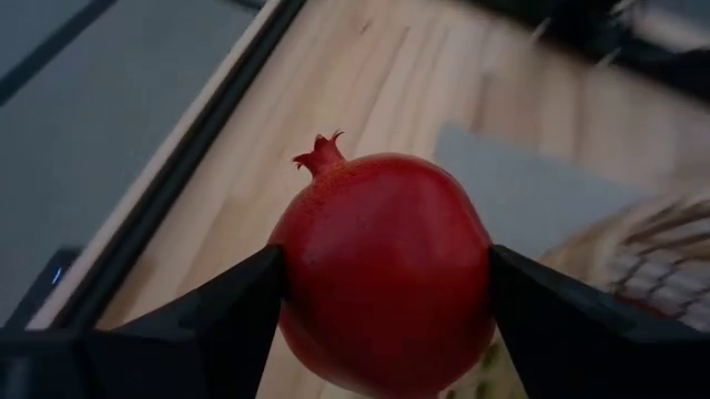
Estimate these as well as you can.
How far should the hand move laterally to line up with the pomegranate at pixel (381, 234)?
0.4cm to the left.
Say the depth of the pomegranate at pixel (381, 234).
9.2cm.
